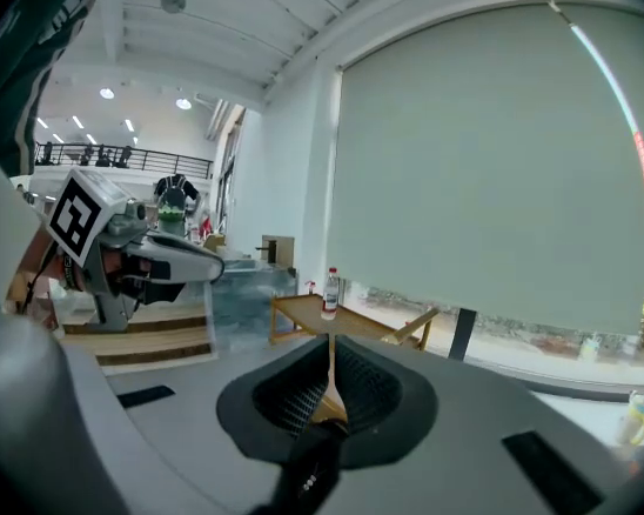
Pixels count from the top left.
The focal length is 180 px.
### At which pixel can you see a bottle, and how far away, in meters? Answer "unknown" if you can't see it.
(x=330, y=294), 0.8 m

